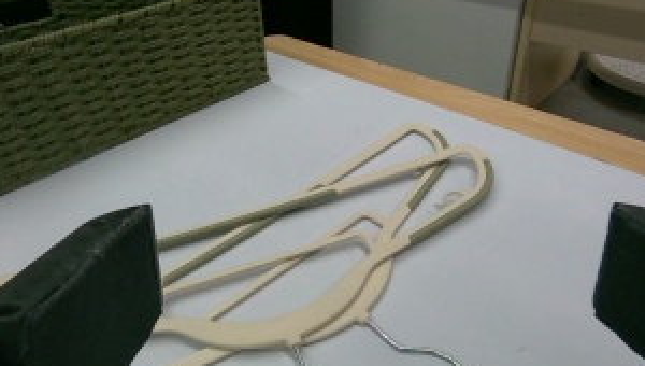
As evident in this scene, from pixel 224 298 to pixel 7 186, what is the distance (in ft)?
0.825

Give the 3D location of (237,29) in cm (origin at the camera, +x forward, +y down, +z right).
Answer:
(52.8, -17.2, -9.4)

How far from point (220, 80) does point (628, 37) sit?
3.990ft

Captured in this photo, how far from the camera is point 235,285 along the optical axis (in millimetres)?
316

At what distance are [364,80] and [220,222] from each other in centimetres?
32.6

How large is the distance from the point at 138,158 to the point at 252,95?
0.521 ft

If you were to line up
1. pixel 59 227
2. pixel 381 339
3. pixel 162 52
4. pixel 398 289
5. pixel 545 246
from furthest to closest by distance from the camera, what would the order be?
1. pixel 162 52
2. pixel 59 227
3. pixel 545 246
4. pixel 398 289
5. pixel 381 339

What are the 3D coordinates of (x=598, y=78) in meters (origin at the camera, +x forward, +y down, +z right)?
(1.869, -0.424, 1.125)

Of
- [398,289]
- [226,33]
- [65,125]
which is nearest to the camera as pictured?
[398,289]

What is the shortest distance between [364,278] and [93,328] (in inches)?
9.71

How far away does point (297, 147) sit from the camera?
0.453 metres

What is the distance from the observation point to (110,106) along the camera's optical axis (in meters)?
0.457

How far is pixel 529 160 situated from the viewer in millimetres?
406

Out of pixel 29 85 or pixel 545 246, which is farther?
pixel 29 85

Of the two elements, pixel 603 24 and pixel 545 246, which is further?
pixel 603 24

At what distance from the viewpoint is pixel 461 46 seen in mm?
1562

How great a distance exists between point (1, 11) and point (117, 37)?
0.290 metres

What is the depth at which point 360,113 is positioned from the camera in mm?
501

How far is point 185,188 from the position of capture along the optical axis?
1.346 ft

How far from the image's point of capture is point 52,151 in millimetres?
433

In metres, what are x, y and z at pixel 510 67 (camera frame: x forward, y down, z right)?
(1.492, -0.370, 0.606)

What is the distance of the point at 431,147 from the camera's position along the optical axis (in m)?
0.438

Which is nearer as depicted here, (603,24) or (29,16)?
(29,16)
